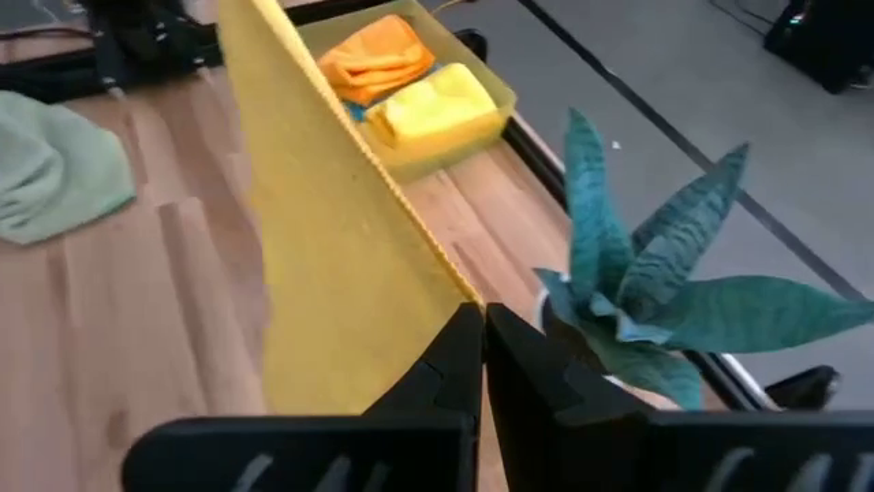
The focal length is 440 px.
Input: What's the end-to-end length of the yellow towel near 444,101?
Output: Roughly 14.1 cm
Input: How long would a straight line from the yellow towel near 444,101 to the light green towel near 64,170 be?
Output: Roughly 41.7 cm
